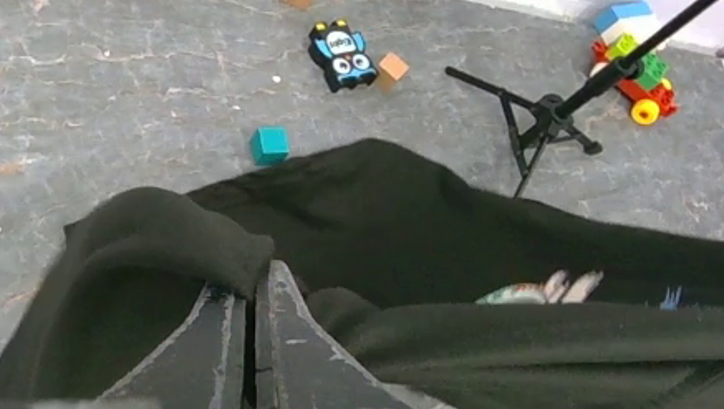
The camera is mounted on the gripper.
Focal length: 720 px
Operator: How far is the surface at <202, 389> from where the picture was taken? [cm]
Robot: 8.2
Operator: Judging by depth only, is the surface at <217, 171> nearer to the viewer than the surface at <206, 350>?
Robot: no
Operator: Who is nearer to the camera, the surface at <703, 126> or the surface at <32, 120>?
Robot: surface at <32, 120>
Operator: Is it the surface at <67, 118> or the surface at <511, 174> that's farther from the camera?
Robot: surface at <511, 174>
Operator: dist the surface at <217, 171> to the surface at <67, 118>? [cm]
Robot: 13.3
